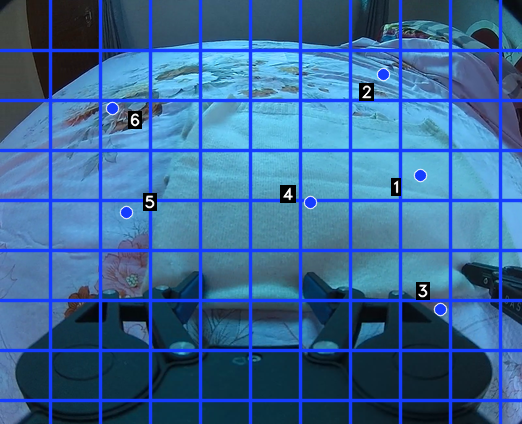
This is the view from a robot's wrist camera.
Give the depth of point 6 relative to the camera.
13.9 in

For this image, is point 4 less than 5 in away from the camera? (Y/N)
N

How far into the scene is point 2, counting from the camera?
22.0 in

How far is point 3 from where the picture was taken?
5.3 in

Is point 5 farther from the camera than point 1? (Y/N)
N

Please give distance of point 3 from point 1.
6.4 in

